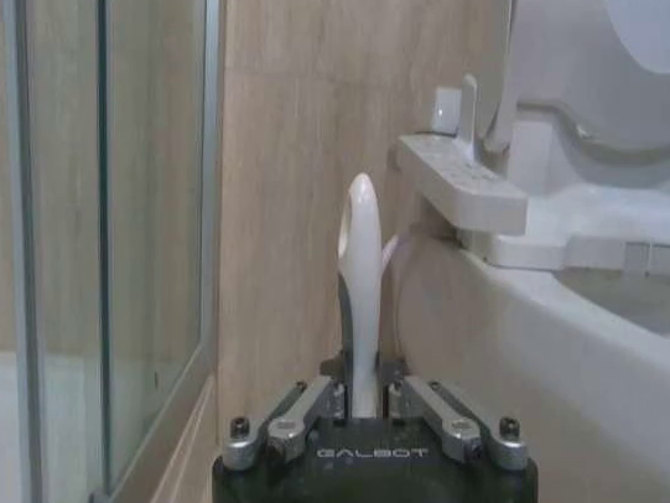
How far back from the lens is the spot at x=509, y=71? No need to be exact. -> 18 inches
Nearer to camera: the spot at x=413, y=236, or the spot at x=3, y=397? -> the spot at x=413, y=236
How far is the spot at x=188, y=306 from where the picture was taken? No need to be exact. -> 30 inches
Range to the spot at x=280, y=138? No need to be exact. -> 31 inches
